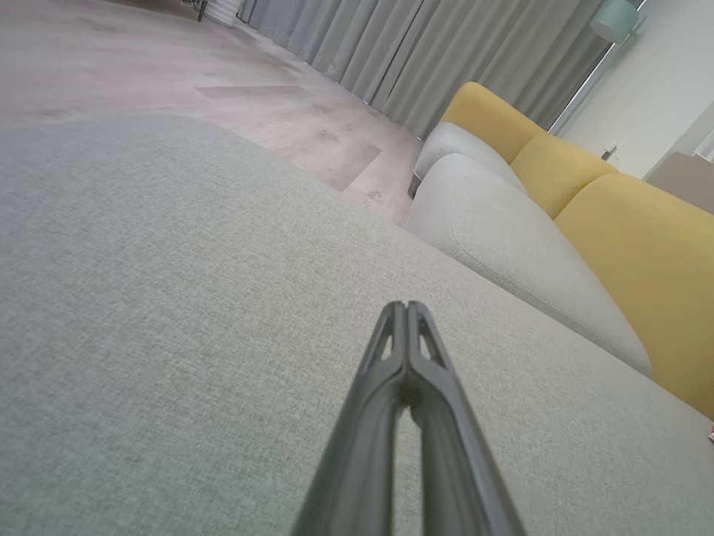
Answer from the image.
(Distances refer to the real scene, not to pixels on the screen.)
**Question:** How much distance lies between the spot at pixel <590, 147> and the spot at pixel <532, 60>, point to point?
**Answer:** Measured in 3D, the distance from the spot at pixel <590, 147> to the spot at pixel <532, 60> is 1.26 m.

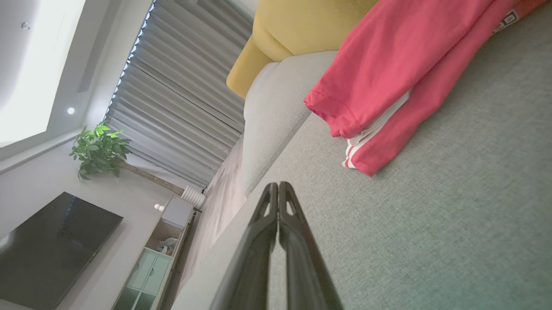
**Question:** How much distance lies between the spot at pixel <75, 180> and the spot at pixel <54, 69>, point to point?
**Answer:** Measured in 3D, the distance from the spot at pixel <75, 180> to the spot at pixel <54, 69> is 1.37 m.

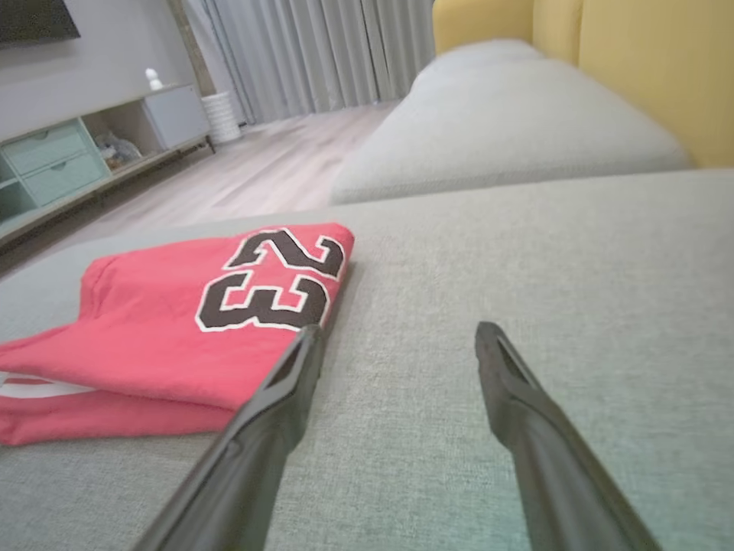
**Question:** How much distance lies between the spot at pixel <24, 153> and the spot at pixel <551, 304>, point to point?
**Answer:** Measured in 3D, the distance from the spot at pixel <24, 153> to the spot at pixel <551, 304> is 2.38 m.

